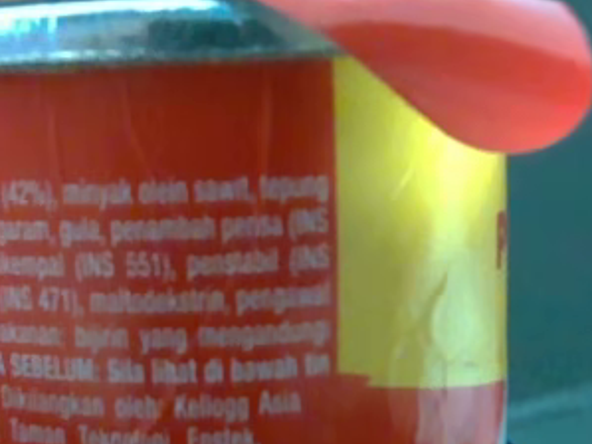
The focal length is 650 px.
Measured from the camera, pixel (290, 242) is 51 mm away.
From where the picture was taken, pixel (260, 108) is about 49 mm away.
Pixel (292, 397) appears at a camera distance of 52 mm.
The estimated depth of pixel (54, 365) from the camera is 50 mm.
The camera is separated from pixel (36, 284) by 50 mm.
